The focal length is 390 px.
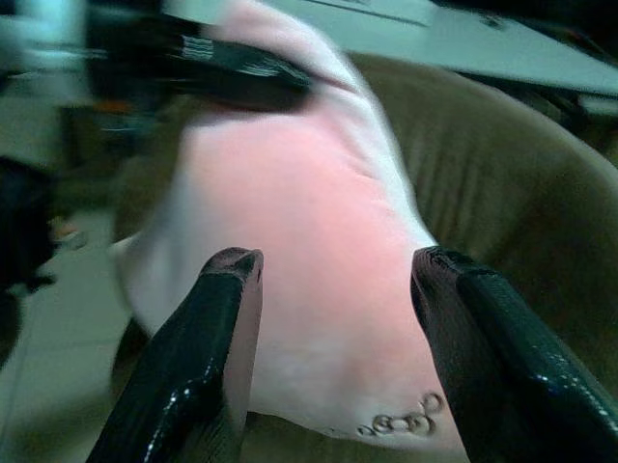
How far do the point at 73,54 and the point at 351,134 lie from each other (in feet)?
0.523

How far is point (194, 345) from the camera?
0.062m

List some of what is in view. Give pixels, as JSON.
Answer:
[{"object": "pillow", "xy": [319, 221]}]

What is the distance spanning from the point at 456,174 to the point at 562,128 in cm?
20.1

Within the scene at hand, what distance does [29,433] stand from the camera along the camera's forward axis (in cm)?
83.3

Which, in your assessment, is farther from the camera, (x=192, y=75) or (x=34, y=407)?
(x=34, y=407)

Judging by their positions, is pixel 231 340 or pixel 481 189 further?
pixel 481 189

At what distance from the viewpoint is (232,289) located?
0.073 meters

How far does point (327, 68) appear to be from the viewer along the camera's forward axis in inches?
9.68

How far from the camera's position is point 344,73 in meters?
0.252

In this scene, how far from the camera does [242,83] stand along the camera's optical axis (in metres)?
0.222

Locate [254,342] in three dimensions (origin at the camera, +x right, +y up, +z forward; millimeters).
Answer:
(-12, -25, 87)

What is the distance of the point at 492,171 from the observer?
668 mm

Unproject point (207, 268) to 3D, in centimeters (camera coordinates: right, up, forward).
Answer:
(-2.1, -0.9, 8.3)

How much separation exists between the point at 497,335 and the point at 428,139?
2.162 feet

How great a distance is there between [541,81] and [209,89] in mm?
911

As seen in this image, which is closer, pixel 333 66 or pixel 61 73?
pixel 61 73

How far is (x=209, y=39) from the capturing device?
231mm
